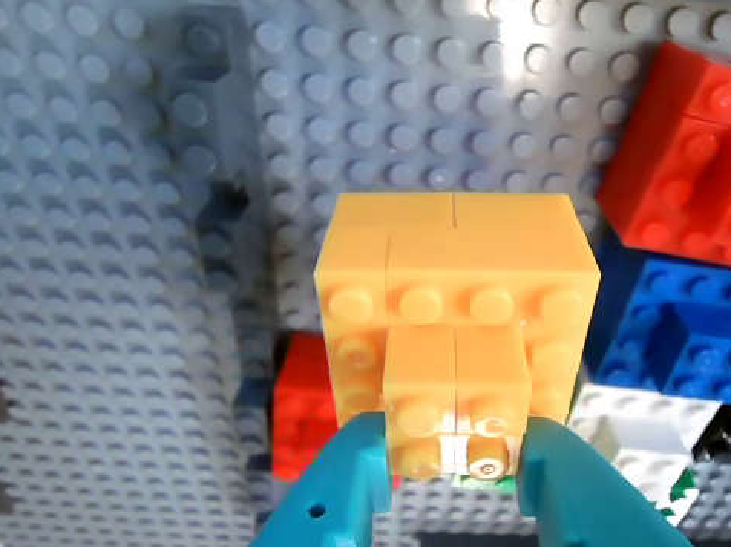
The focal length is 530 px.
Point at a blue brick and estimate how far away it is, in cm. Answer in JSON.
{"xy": [708, 351], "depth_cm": 8.9}
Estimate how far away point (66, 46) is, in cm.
9.0
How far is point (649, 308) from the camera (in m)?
0.10
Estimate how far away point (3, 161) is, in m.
0.10
